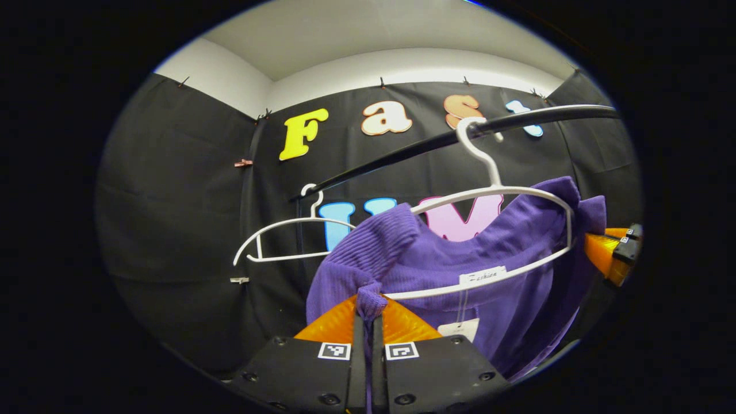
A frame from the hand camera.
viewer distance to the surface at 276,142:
36.5 inches
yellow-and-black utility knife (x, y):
Can't see any yellow-and-black utility knife
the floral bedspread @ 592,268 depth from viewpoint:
Floral bedspread not visible
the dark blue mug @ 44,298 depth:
Not in the image
